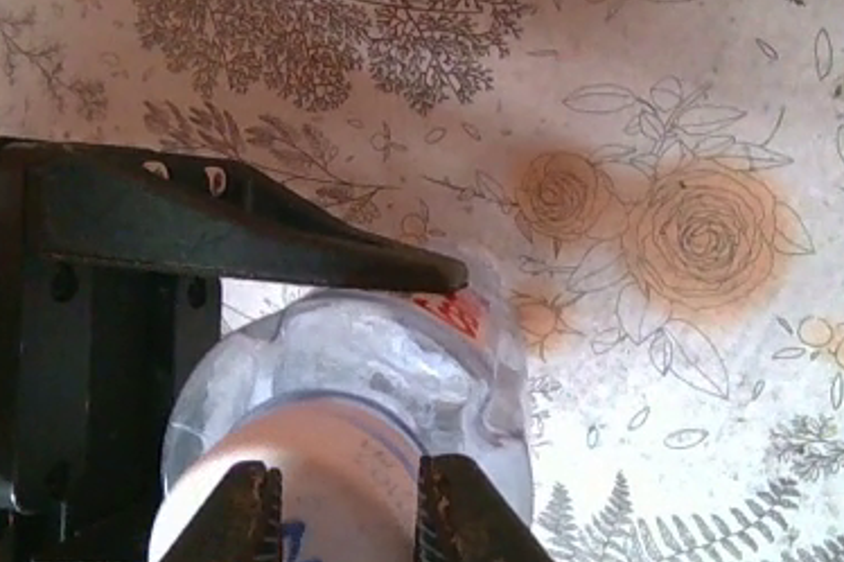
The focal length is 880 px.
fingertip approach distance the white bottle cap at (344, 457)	6 mm
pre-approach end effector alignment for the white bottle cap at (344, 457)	left by 1 mm, up by 0 mm
